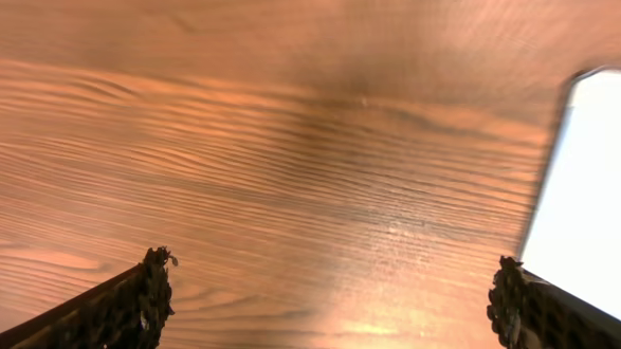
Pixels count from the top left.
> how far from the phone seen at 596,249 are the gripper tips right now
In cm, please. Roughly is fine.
20
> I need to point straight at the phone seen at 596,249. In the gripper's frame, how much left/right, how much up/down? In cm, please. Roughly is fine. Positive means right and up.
(16, -7)
